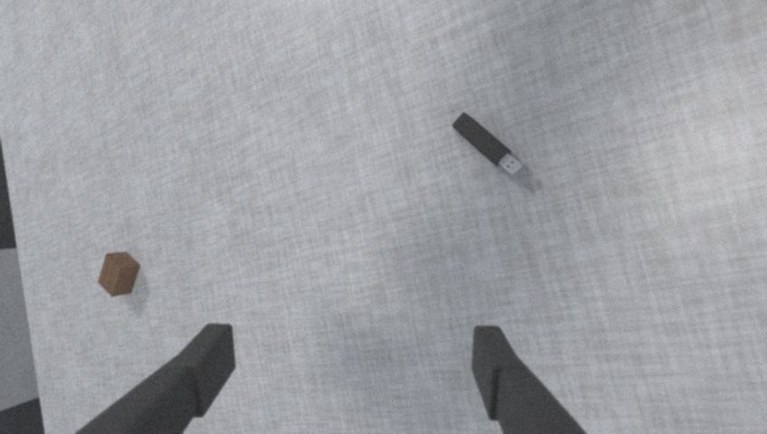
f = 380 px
The planar move that aligns the end effector with the plug at (486,143) is 7.3 cm to the right and 6.7 cm up.
Centering the tool tip on the block at (118,273) calls for a sideways translation of 26.7 cm to the left.
The plug at (486,143) lies ahead of the gripper tips, along the gripper axis, by 12.2 cm.
For the fingers to point right at point (651,240), the wrist-cam view says move up.
The forward distance from the fingertips along the approach axis to the block at (118,273) is 25.3 cm.
In the tool frame, the up-or-down offset from the tool line to point (542,60) is 11.7 cm up.
